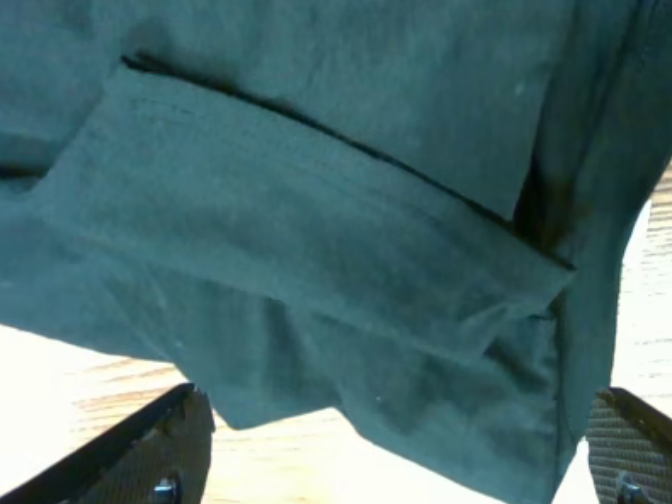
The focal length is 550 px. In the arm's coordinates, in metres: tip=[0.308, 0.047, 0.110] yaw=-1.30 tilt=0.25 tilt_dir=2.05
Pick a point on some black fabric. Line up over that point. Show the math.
Black fabric: pixel (269, 140)
Going straight down, the gripper lands at: (478, 172)
Offset right in the image ≈ -0.076 m
Offset up in the image ≈ 0.006 m
Image right, in the arm's axes = (cos(yaw), sin(yaw)) = (cos(-1.30), sin(-1.30)) = (0.267, -0.964)
Image up, in the arm's axes = (-sin(yaw), cos(yaw)) = (0.964, 0.267)
Move = offset right × image right + offset up × image up = -0.076 × (0.267, -0.964) + 0.006 × (0.964, 0.267) = (-0.015, 0.075) m
Goal = tip + move = (0.308, 0.047) + (-0.015, 0.075) = (0.293, 0.122) m
Length of the move = √((-0.015)² + 0.075²) = 0.076 m
Already lined up (within 0.02 m)? 0.076 ≥ 0.02, so no
